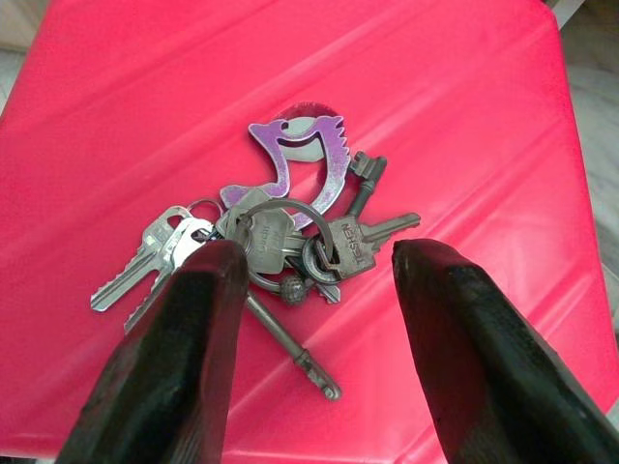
What distance separates the purple tag from the camera in m? It may not be in the frame, in which case answer "absent".
About 0.159 metres
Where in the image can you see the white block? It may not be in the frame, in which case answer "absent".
absent
What's the z-distance of the point at (x=514, y=161) from the camera in m?
About 0.172 metres
